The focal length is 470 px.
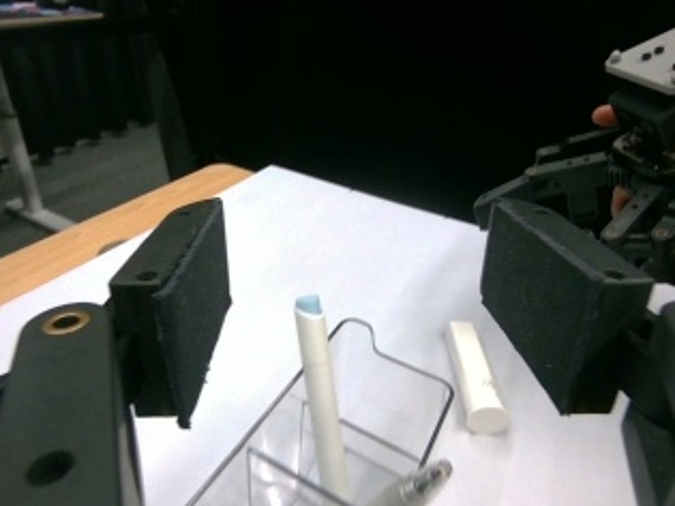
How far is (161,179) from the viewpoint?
214.3 cm

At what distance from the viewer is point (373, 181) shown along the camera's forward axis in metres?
0.93

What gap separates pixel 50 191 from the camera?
1967 mm

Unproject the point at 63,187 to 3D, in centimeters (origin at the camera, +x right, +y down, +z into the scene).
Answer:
(-121.6, -29.0, 201.4)

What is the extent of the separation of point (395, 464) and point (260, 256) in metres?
0.29

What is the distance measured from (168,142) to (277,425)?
1454mm

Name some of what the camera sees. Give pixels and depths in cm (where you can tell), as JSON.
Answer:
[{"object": "clear plastic holder", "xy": [395, 367]}, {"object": "short white tube", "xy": [474, 376], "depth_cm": 31.8}]

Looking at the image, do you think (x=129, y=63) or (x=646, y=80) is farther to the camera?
(x=129, y=63)

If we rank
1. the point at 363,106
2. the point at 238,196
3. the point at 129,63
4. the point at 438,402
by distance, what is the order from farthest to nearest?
the point at 129,63
the point at 363,106
the point at 238,196
the point at 438,402

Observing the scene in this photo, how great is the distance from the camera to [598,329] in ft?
0.25

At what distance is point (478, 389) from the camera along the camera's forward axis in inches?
12.09

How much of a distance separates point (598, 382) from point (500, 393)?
24.8 cm

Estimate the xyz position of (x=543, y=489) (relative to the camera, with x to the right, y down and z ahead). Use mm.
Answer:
(121, 140, 276)

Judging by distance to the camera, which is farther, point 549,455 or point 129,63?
point 129,63

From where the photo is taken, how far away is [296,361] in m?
0.35

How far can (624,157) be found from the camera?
0.946ft

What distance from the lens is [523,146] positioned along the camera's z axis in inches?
29.26

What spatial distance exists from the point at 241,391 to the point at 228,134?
965 mm
